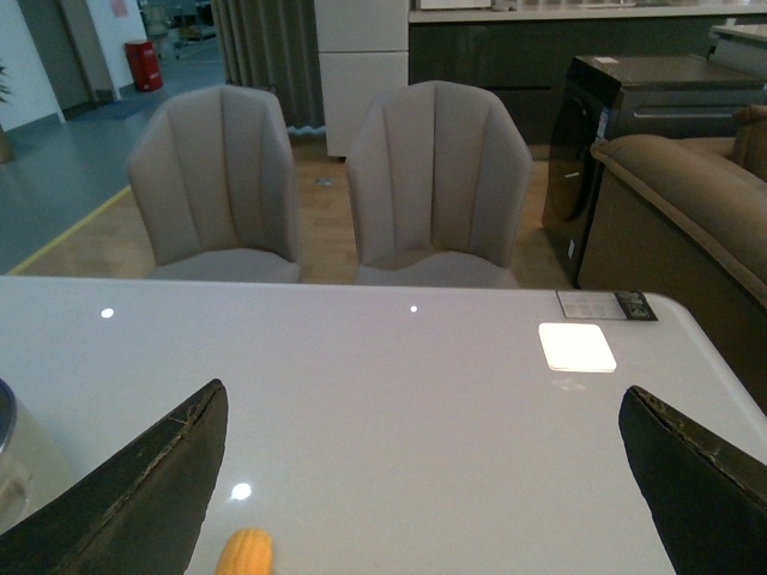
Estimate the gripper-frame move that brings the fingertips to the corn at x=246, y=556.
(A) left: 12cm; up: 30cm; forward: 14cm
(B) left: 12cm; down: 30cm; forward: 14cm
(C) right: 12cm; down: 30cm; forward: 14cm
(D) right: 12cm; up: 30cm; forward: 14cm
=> (B) left: 12cm; down: 30cm; forward: 14cm
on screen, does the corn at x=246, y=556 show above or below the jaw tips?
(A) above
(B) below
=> (B) below
